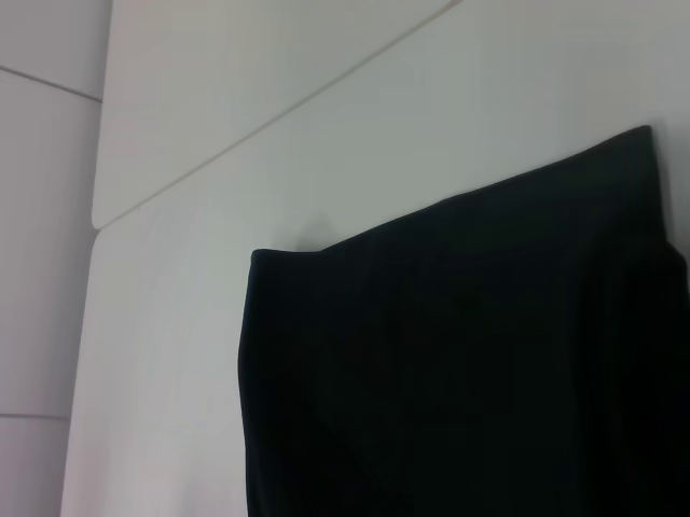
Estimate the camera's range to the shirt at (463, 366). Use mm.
306 millimetres
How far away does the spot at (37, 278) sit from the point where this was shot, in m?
0.772 metres
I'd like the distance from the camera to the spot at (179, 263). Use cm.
58.2 centimetres
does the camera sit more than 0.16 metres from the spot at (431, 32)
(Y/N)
Y
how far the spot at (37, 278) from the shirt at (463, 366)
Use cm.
62.9 centimetres
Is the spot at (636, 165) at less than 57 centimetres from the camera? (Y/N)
Y
